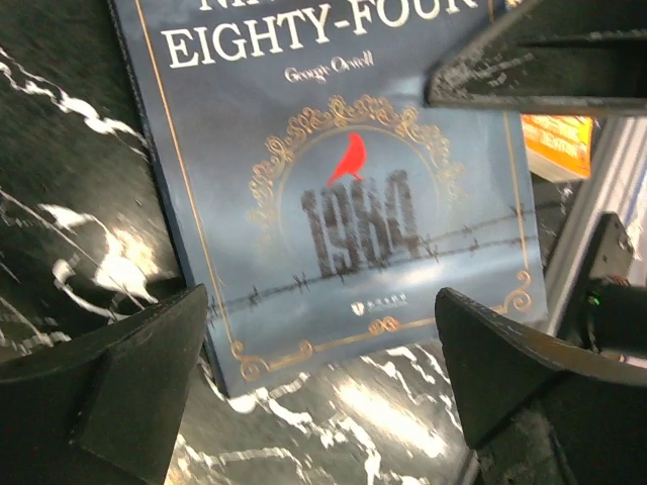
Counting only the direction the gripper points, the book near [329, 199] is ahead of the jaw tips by thirty-nine millimetres.
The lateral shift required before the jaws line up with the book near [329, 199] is three millimetres to the right.
